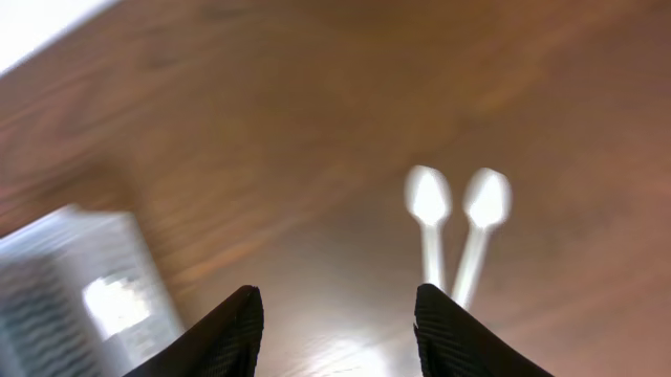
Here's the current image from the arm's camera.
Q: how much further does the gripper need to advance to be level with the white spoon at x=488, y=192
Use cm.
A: About 27.0 cm.
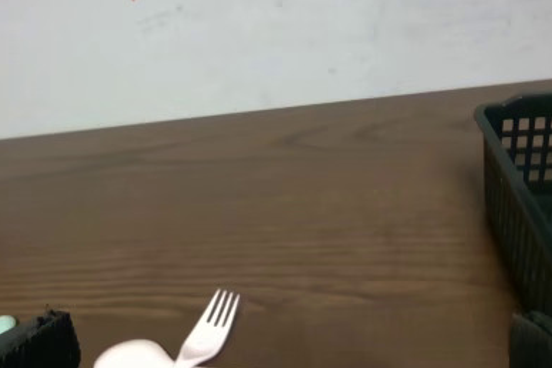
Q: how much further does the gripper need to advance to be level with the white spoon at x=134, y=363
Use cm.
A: About 14.2 cm.
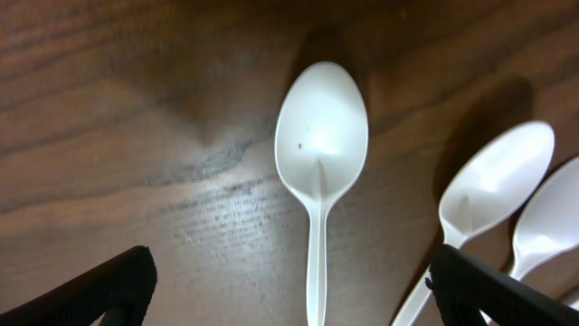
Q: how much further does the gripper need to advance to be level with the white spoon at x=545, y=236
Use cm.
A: About 5.3 cm.
